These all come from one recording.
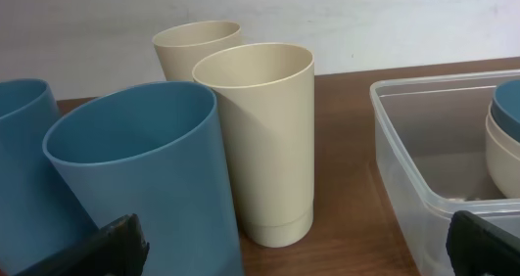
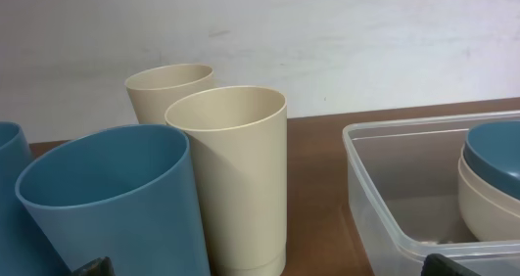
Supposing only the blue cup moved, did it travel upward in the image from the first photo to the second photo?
no

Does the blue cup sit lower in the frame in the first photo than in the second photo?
no

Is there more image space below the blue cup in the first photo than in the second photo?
yes

